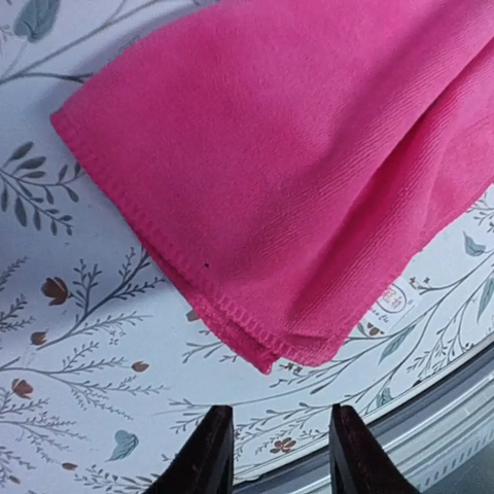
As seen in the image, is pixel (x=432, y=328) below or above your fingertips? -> Pixel (x=432, y=328) appears above the fingertips in the image.
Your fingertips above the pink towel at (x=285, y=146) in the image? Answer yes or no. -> No.
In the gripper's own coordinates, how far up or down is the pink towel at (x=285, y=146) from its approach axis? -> The end-effector-frame vertical offset from the gripper line to the pink towel comes out to 2.5 inches up.
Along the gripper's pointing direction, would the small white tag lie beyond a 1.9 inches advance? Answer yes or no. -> yes
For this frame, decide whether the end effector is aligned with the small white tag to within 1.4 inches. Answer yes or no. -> no
